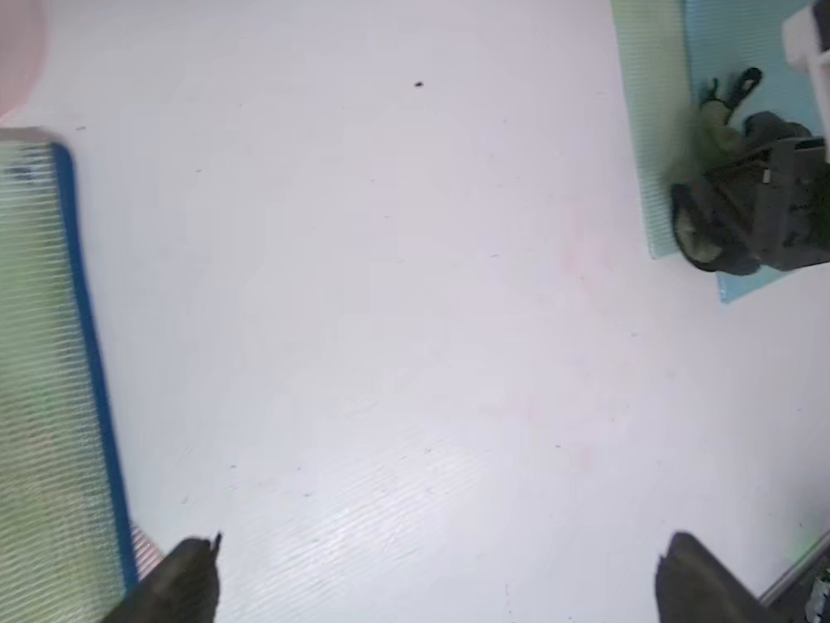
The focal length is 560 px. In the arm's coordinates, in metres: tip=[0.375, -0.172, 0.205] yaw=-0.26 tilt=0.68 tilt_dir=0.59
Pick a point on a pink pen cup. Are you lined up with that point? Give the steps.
Pink pen cup: pixel (2, 16)
Going straight down, the gripper lands at: (253, 371)
Offset right in the picture ≈ -0.085 m
Offset up in the picture ≈ 0.118 m
Picture right, in the arm's axes = (cos(yaw), sin(yaw)) = (cos(-0.26), sin(-0.26)) = (0.966, -0.257)
Picture up, in the arm's axes = (-sin(yaw), cos(yaw)) = (0.257, 0.966)
Move = offset right × picture right + offset up × picture up = -0.085 × (0.966, -0.257) + 0.118 × (0.257, 0.966) = (-0.052, 0.136) m
Goal = tip + move = (0.375, -0.172) + (-0.052, 0.136) = (0.323, -0.036) m
Length of the move = √((-0.052)² + 0.136²) = 0.146 m
Lined up (within 0.02 m)? 0.146 ≥ 0.02, so no
